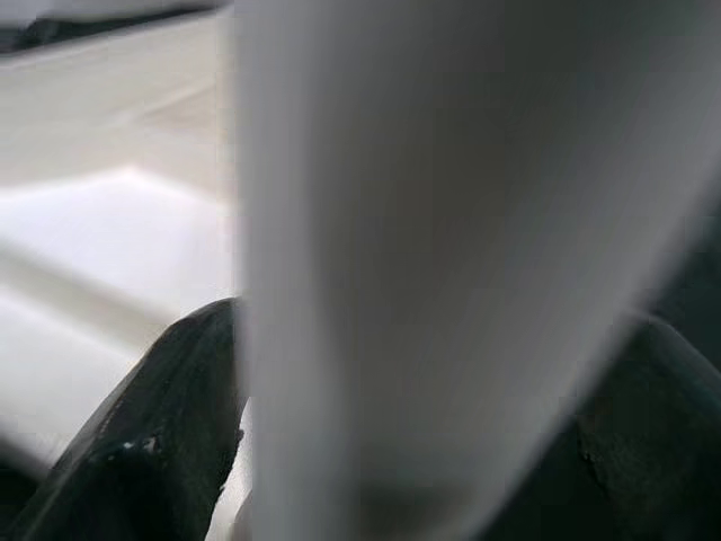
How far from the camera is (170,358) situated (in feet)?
0.219

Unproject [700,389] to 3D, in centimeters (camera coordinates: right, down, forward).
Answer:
(4.7, 1.7, 6.2)

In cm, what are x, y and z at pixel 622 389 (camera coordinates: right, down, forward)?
(4.2, 2.0, 7.2)

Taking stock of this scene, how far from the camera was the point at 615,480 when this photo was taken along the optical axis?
0.236 feet

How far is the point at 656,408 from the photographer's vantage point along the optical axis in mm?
68

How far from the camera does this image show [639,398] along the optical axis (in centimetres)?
7.1

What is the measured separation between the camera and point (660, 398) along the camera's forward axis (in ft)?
0.225

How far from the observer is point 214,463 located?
0.072 meters

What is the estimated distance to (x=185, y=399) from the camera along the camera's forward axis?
6.4 centimetres

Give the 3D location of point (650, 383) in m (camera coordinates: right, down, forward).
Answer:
(0.045, 0.018, 0.070)

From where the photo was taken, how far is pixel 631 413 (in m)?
0.071

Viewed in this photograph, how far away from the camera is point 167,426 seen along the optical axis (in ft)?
0.198

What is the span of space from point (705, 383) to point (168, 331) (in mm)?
77
